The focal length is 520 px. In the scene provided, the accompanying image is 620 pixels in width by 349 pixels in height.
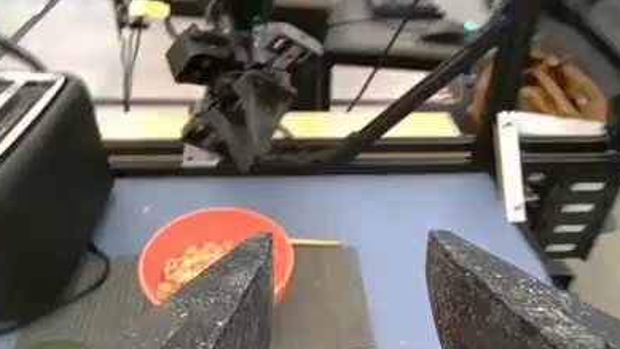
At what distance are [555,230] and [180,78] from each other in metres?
0.65

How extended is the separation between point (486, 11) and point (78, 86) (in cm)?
86.9

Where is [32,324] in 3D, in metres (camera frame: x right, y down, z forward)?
(-0.285, 0.153, 0.532)

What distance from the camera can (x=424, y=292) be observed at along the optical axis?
1.912 ft

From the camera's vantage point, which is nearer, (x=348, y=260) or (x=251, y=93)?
(x=251, y=93)

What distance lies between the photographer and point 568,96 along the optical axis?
3.945ft

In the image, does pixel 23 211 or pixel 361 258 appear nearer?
pixel 23 211

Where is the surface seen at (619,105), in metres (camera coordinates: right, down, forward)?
(0.462, -0.103, 0.760)

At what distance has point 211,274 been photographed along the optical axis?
0.08 metres

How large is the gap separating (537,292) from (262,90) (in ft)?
1.48

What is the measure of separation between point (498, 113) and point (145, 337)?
718 mm

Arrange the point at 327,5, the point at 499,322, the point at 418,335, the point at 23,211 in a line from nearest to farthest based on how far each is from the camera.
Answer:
1. the point at 499,322
2. the point at 23,211
3. the point at 418,335
4. the point at 327,5

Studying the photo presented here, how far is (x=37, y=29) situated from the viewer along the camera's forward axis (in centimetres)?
322.9

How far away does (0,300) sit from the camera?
49.6cm

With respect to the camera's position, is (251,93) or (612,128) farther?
(612,128)

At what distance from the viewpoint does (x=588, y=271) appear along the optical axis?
1.65 metres

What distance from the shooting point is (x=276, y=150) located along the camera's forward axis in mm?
770

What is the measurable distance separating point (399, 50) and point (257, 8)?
19.80 inches

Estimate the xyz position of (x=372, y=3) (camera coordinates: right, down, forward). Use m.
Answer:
(0.134, -0.370, 1.108)

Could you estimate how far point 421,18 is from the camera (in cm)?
107.5

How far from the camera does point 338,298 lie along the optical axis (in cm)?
57.2

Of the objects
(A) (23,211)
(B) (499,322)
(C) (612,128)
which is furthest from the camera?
(C) (612,128)
